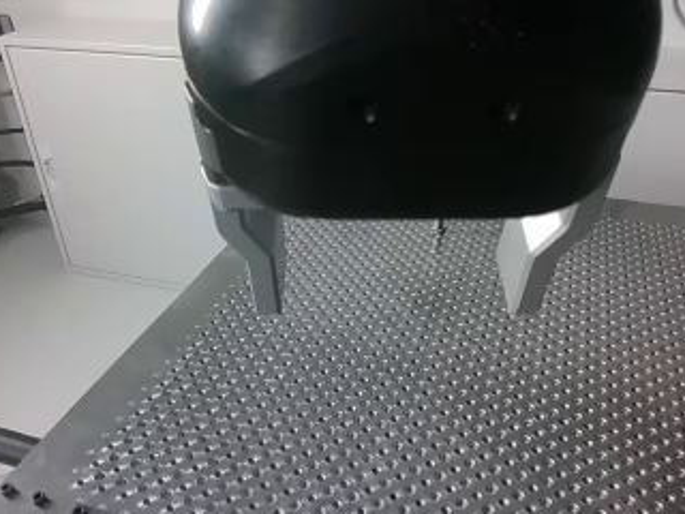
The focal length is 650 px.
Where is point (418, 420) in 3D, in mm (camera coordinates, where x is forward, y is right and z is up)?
(563, 66, -143)

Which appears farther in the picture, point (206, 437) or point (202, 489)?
point (206, 437)

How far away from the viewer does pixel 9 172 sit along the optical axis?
7.480 ft

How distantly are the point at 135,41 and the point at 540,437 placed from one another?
1.414 metres

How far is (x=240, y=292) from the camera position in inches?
29.00

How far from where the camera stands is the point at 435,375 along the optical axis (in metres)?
0.612

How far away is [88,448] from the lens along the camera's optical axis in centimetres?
54.2

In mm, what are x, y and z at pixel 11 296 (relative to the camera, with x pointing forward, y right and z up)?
(2038, -1030, -124)

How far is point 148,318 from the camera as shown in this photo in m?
1.911

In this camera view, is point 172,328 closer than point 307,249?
Yes

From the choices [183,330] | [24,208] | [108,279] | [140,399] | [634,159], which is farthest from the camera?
[24,208]

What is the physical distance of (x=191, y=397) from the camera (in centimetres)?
59.3

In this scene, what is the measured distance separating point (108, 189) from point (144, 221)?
0.429ft

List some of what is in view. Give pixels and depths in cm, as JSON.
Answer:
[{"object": "white cabinet", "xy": [120, 161], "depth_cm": 177.1}]

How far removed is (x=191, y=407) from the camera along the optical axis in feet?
1.912

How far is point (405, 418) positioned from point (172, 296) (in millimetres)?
1535

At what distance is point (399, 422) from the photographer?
1.843ft

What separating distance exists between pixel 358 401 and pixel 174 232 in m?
1.376
